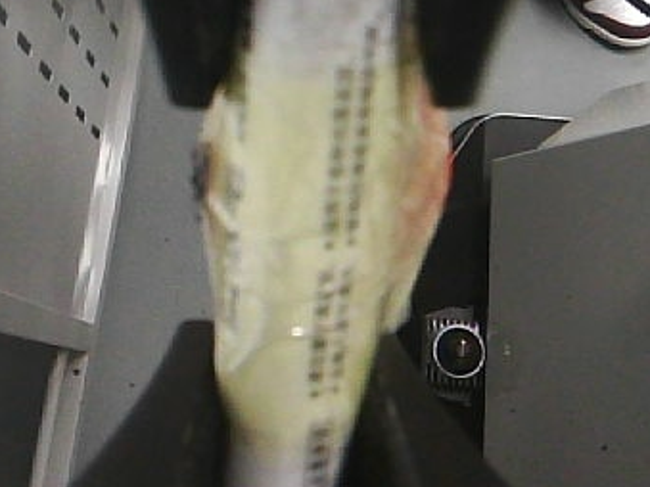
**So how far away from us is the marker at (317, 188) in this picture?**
8.8 cm

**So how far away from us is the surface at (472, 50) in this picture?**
8.4 cm

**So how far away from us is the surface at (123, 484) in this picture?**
8.0 cm

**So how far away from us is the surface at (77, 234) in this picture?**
63.8 cm

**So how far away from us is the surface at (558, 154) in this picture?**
79.2 cm

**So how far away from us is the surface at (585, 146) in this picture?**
74.7 cm

